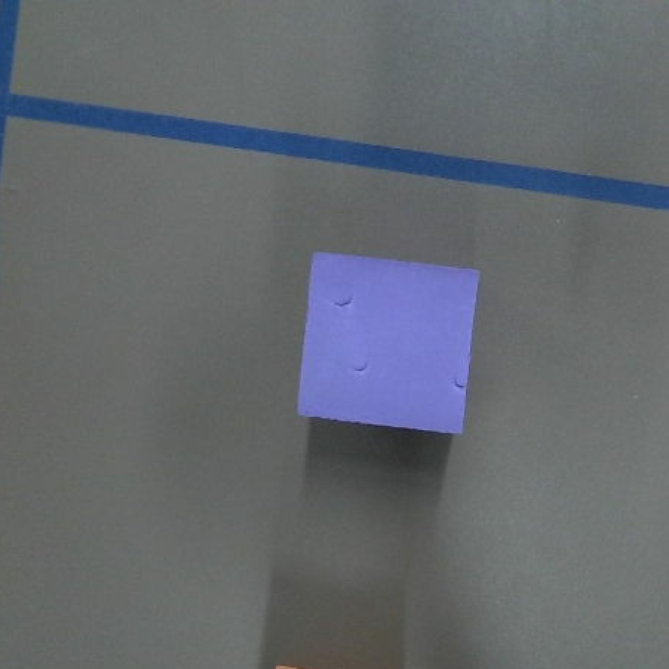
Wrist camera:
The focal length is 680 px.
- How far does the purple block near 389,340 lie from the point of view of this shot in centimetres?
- about 24.8 cm
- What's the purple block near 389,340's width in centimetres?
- about 6.1 cm
